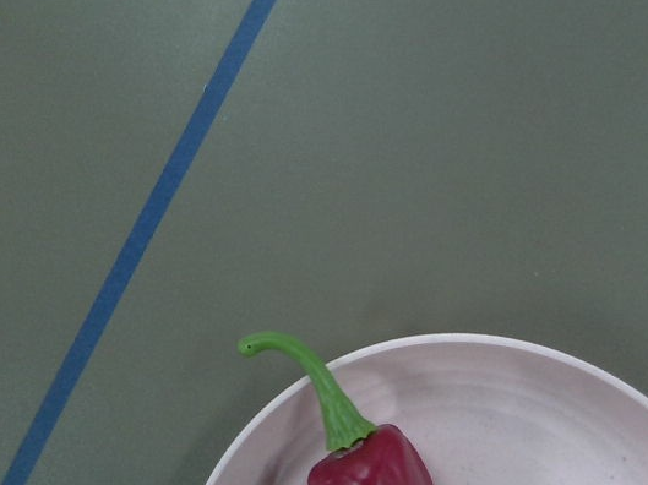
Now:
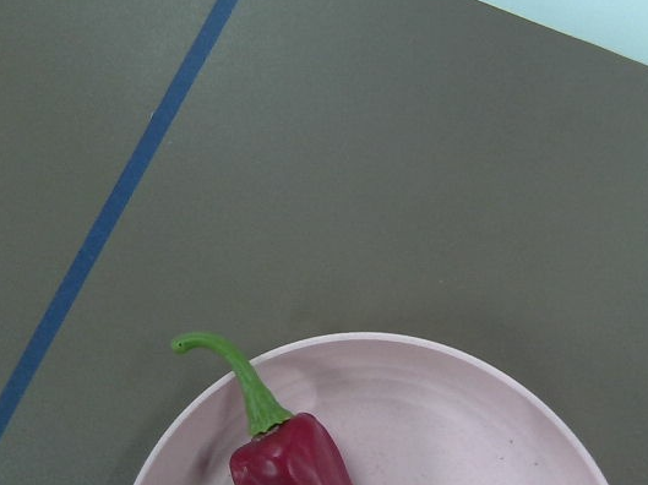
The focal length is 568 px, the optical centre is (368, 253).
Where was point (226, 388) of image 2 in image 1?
[298, 395]
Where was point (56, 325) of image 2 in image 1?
[104, 320]
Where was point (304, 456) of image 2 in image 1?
[394, 476]
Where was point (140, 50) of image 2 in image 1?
[190, 16]
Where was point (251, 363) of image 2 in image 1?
[328, 367]
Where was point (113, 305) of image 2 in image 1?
[165, 299]
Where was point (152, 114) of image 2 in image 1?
[205, 87]
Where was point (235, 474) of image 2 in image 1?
out of view
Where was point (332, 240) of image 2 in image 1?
[410, 227]
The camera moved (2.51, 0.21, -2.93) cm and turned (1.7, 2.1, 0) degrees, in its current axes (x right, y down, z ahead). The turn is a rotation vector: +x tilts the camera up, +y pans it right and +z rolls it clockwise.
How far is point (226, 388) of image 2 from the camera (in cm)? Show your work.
Same point in image 1: (298, 395)
Lens distortion: small
Without the rotation = (298, 395) rotated by (-1.7, -2.1, 0) degrees = (276, 414)
Parallax in x = 276 − 226 = 50 px
Pixels from centre = 276 − 368 = -92 px
Depth = (focal length × move right − pixels from centre × move ahead) ÷ parallax = (568 × 2.51 − (-92) × (-2.93)) ÷ 50 = (1425.68 − 269.56) ÷ 50 = 1156.12 ÷ 50 = 23.1 cm
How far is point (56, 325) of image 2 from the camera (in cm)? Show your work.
Same point in image 1: (104, 320)
Lens distortion: small
Without the rotation = (104, 320) rotated by (-1.7, -2.1, 0) degrees = (77, 339)
Parallax in x = 77 − 56 = 21 px
Pixels from centre = 77 − 368 = -291 px
Depth = (focal length × move right − pixels from centre × move ahead) ÷ parallax = (568 × 2.51 − (-291) × (-2.93)) ÷ 21 = (1425.68 − 852.63) ÷ 21 = 573.05 ÷ 21 = 27.3 cm
